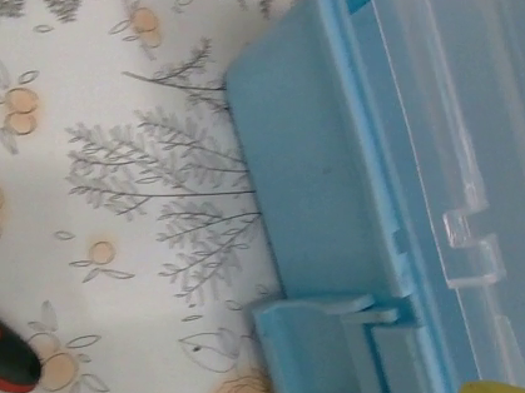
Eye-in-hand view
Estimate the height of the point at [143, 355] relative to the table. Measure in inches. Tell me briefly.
Its height is 0.0 in.
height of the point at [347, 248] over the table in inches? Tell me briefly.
Its height is 2.0 in.
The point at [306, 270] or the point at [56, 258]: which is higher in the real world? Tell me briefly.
The point at [306, 270] is higher.
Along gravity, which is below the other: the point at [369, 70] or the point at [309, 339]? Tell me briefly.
It's the point at [309, 339].
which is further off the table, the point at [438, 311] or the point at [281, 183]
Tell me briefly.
The point at [438, 311] is higher.
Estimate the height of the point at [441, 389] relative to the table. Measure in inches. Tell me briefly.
Its height is 2.9 in.
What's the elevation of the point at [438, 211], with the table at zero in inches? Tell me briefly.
It's 3.2 in up.
